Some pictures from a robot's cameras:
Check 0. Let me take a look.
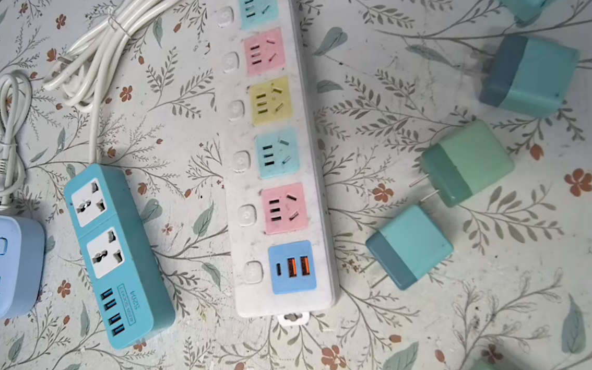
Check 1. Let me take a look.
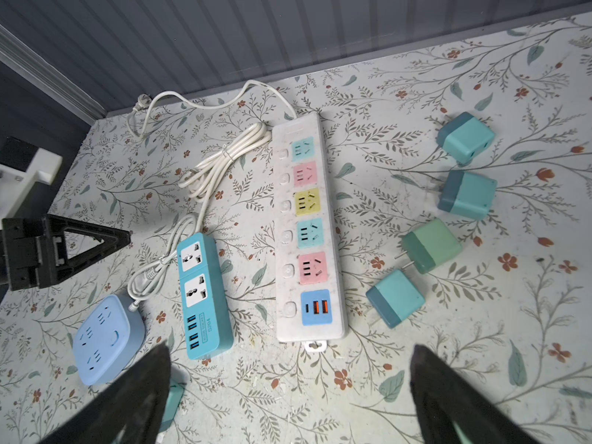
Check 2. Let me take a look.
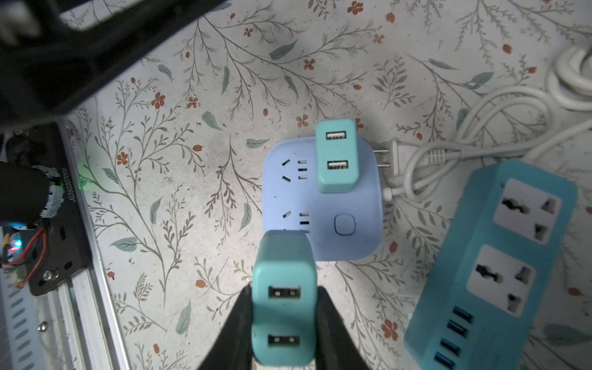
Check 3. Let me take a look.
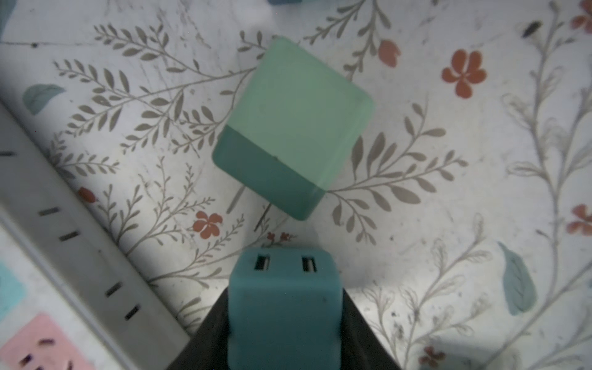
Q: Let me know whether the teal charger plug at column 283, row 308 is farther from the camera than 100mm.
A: no
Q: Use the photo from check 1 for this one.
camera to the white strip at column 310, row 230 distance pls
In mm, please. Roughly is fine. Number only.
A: 317
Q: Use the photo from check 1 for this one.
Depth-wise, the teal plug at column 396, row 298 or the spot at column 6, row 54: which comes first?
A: teal plug at column 396, row 298
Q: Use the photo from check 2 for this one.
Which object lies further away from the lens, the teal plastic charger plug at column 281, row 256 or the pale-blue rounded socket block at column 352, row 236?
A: pale-blue rounded socket block
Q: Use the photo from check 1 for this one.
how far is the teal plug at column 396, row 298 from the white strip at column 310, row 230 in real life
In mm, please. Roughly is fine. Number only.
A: 121
